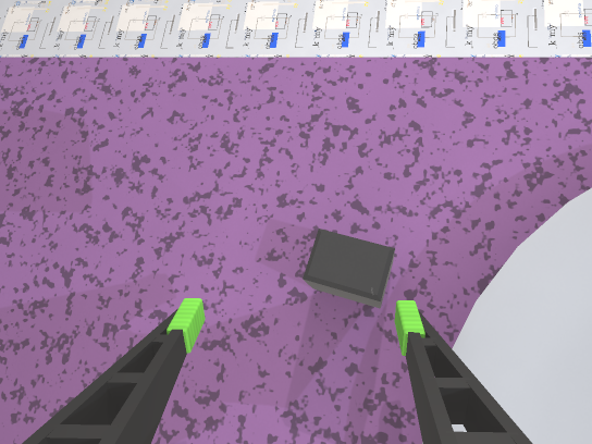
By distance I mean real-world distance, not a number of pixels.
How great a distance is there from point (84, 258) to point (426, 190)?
14.0 centimetres

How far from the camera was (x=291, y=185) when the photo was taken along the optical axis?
166mm

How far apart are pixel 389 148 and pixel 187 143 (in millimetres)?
85

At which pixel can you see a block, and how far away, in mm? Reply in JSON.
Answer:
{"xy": [349, 268], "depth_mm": 127}

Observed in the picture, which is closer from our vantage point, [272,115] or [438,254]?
[438,254]

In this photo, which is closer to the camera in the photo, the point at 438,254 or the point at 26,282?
the point at 438,254

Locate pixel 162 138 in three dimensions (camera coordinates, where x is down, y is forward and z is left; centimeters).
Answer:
(-3.6, 18.5, 5.7)

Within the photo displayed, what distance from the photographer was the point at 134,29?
1.14 meters

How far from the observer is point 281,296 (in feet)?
0.50

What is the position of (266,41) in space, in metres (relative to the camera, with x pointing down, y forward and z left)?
(-0.448, 1.051, 0.072)

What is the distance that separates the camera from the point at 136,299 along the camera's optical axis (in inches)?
6.48

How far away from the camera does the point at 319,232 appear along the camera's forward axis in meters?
0.13

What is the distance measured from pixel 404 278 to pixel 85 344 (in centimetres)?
12.4

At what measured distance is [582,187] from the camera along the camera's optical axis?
0.14 metres

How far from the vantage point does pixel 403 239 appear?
15.1 centimetres

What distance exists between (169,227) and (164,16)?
114.8 centimetres

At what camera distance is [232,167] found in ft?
0.57
